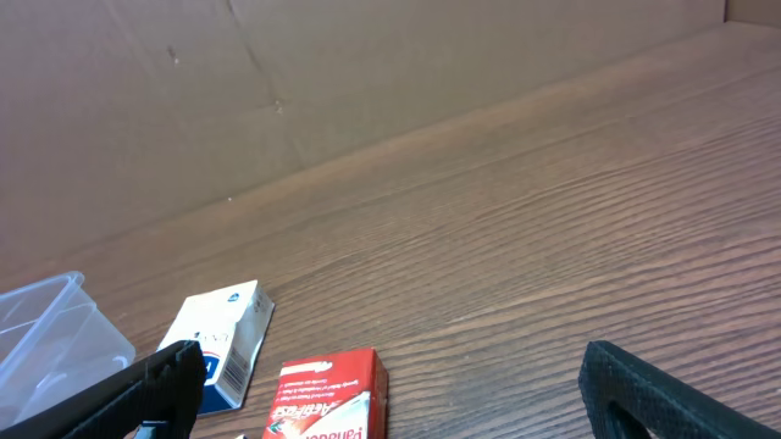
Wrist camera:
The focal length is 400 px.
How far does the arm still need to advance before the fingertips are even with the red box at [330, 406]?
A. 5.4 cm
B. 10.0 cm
B
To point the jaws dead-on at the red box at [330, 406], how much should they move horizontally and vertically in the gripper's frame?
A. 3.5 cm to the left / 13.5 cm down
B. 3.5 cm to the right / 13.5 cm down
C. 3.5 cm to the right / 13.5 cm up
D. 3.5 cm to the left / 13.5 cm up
A
